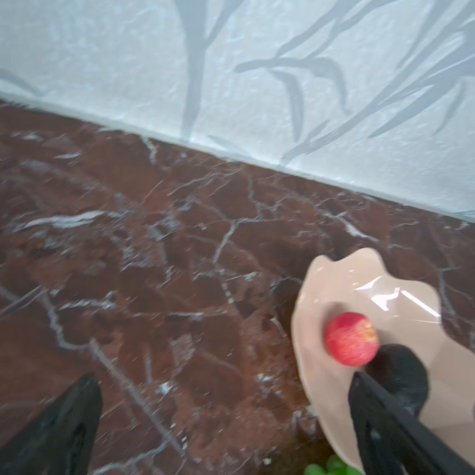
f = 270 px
For horizontal centring in the image, the small red apple has to move to the left.
As seen in the photo, from the gripper the bowl at column 350, row 284 is off to the right.
